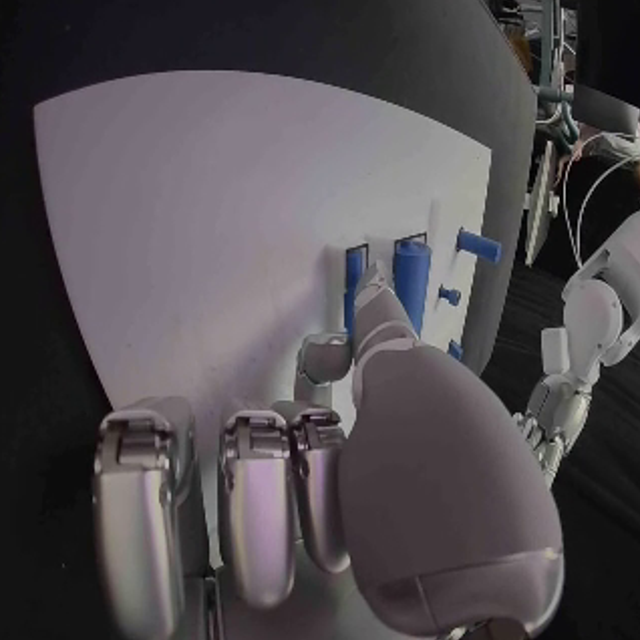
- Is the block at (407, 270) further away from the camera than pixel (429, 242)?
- No.
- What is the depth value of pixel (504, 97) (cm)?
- ~28 centimeters.
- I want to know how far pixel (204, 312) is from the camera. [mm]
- ~106 millimeters.
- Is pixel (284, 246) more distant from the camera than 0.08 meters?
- Yes.
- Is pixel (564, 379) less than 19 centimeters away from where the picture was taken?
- No.
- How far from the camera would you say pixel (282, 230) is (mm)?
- ~122 millimeters.
